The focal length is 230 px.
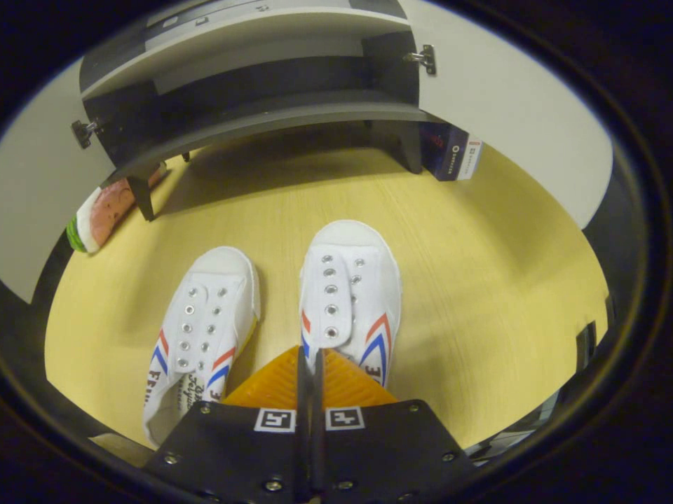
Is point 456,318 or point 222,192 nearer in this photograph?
point 456,318

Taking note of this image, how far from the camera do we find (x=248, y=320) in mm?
159

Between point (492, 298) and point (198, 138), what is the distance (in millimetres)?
388

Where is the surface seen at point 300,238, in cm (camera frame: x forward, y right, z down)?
(24.4, -3.9, -1.7)

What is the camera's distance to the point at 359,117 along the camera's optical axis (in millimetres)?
225

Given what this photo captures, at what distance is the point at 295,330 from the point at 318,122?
251 millimetres

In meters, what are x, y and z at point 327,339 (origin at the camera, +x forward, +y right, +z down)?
(0.138, -0.005, 0.066)

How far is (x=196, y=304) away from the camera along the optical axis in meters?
0.151

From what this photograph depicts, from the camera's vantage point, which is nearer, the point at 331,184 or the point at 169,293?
the point at 169,293

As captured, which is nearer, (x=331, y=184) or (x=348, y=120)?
(x=348, y=120)

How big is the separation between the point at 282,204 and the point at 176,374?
0.252m

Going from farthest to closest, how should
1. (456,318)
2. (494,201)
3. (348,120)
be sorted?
(494,201) > (348,120) > (456,318)

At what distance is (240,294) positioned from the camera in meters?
0.161

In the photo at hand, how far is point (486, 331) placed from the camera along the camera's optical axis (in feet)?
0.557

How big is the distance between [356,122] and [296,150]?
234mm

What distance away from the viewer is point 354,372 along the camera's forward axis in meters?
0.106

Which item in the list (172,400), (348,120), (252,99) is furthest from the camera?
(252,99)

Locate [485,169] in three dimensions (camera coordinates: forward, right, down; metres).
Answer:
(0.361, 0.316, -0.193)

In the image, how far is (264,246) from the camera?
0.237 m

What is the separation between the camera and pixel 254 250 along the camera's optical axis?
23.4 cm

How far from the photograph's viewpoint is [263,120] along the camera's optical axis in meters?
0.209

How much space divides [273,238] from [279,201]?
0.235 ft

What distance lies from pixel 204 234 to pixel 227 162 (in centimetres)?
22.0
